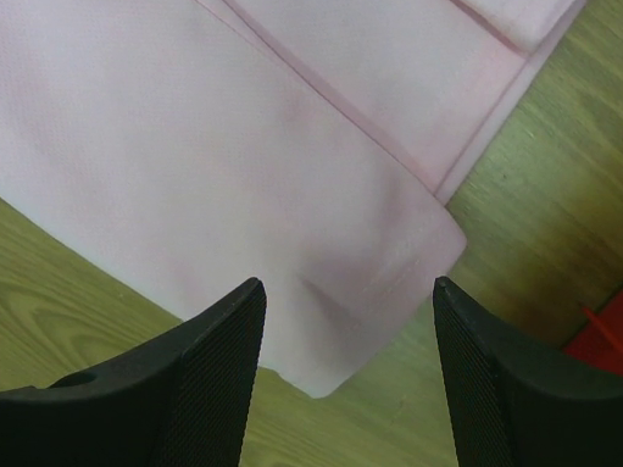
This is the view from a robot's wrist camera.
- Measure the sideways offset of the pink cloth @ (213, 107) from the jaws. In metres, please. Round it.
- Roughly 0.05 metres to the left for the pink cloth @ (213, 107).
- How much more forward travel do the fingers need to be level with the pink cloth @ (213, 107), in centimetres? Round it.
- About 6 centimetres along the axis.
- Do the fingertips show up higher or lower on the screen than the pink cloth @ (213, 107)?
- In the photo, the fingertips appear lower than the pink cloth @ (213, 107).
